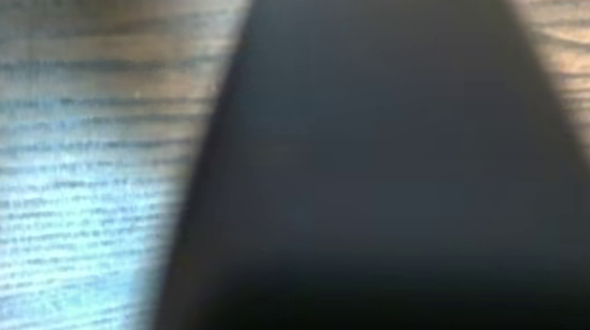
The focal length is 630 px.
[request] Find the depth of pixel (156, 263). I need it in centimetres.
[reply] Its depth is about 18.5 centimetres.
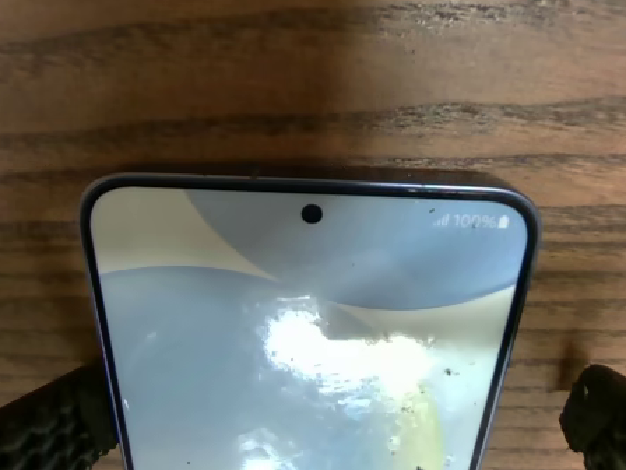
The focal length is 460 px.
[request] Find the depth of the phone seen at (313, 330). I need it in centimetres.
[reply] Its depth is about 8.5 centimetres.
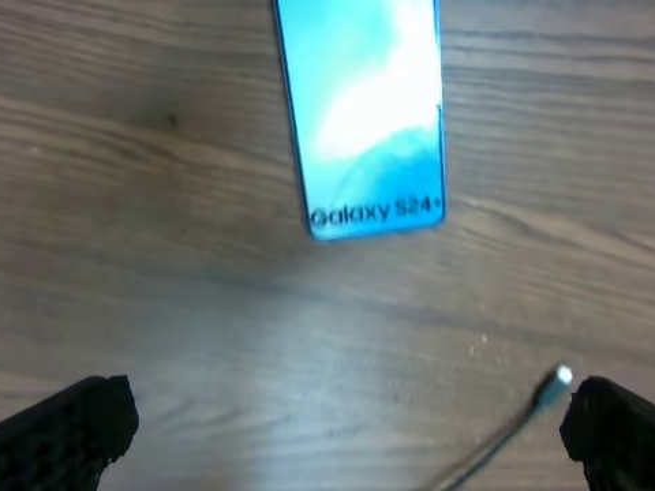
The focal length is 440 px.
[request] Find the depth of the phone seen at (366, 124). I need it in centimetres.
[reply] Its depth is about 22.1 centimetres.
